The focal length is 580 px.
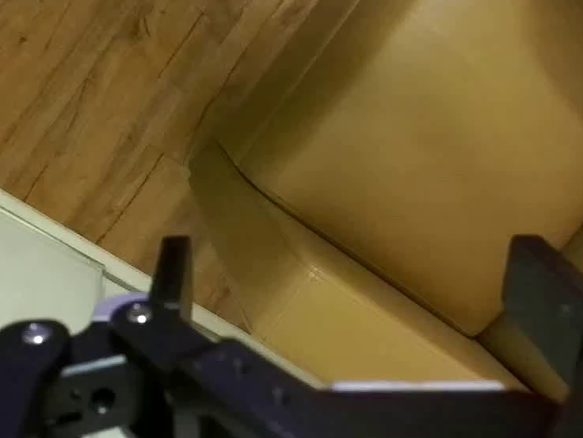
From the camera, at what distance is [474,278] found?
2.966 ft

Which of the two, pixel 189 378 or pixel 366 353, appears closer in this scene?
pixel 189 378

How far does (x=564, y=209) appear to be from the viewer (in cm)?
91.1

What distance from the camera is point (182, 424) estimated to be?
9.6 cm

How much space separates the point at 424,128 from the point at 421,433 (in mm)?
738

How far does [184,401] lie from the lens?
9.3 cm

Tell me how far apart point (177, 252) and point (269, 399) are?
0.223 feet

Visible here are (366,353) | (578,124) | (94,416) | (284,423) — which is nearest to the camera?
(284,423)

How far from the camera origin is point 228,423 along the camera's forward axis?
8.5 cm

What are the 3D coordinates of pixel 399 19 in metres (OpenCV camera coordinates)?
(0.138, -0.258, 0.757)

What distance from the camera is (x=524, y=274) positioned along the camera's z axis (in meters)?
0.156

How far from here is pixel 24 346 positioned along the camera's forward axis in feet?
0.332

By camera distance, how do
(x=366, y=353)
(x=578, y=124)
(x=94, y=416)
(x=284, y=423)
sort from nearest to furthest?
1. (x=284, y=423)
2. (x=94, y=416)
3. (x=366, y=353)
4. (x=578, y=124)

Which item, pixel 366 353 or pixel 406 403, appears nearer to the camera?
pixel 406 403

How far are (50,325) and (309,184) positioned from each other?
674mm

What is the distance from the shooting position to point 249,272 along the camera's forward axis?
0.698 metres

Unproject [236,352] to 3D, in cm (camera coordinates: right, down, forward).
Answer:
(-0.9, 2.2, 9.7)

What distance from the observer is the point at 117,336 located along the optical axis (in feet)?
0.355

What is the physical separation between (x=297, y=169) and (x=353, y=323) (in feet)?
0.815

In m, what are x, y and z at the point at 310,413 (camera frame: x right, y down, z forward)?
(0.003, 0.027, 0.083)

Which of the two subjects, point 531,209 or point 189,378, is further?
point 531,209

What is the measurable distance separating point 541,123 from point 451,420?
83.4 centimetres

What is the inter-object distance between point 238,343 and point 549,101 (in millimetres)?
842
